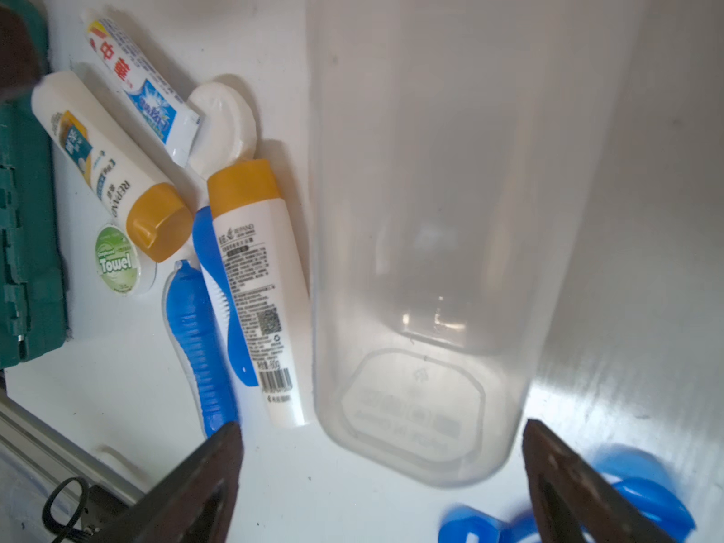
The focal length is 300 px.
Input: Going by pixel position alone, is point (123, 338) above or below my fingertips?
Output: Point (123, 338) appears above the fingertips in the picture.
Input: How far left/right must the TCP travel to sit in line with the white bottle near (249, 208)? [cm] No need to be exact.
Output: Best guess: 6 cm to the left.
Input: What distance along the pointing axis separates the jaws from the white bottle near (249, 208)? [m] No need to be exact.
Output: About 0.07 m along the axis.
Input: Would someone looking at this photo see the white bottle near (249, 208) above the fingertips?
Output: Yes.
